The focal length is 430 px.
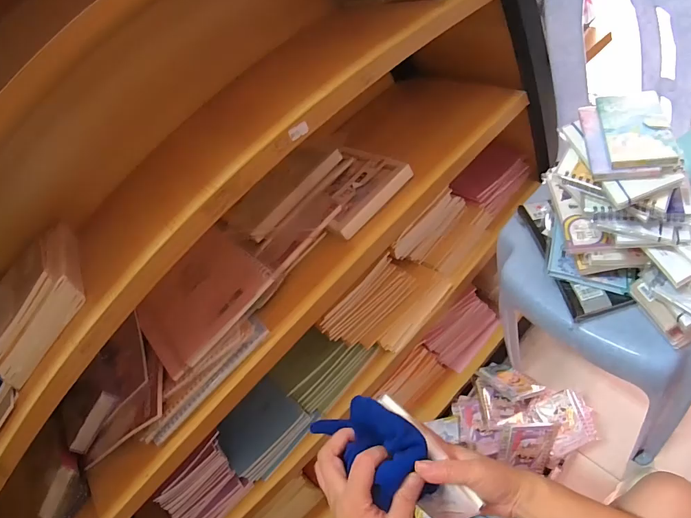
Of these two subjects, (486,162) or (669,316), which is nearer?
(669,316)

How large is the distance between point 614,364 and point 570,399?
30.2cm

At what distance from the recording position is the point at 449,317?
847 millimetres

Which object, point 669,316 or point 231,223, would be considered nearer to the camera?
point 669,316

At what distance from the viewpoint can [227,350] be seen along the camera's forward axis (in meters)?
0.491

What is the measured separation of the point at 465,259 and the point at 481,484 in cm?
46.7

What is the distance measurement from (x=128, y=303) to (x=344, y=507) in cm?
26.3

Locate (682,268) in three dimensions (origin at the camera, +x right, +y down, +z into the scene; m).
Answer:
(0.351, 0.001, 0.341)

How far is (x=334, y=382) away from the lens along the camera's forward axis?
661 millimetres

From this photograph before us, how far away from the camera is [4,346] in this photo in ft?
1.081

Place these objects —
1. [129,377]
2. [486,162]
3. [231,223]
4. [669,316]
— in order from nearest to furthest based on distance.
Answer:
[669,316] < [129,377] < [231,223] < [486,162]

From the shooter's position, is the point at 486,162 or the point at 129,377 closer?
the point at 129,377

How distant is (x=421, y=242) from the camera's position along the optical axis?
27.92 inches

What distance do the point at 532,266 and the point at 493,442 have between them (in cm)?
37.4

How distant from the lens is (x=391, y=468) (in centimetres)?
31.2

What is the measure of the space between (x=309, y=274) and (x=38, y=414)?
36.5cm

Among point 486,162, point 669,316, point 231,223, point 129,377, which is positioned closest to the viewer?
point 669,316

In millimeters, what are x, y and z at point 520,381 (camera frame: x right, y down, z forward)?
(353, 245, 778)

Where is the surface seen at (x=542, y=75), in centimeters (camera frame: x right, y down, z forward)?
(30.6, -29.9, 57.5)

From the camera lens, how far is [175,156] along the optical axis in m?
0.490

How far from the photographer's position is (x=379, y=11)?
0.561m

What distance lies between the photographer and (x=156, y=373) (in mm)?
507

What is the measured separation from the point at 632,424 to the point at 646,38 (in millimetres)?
752
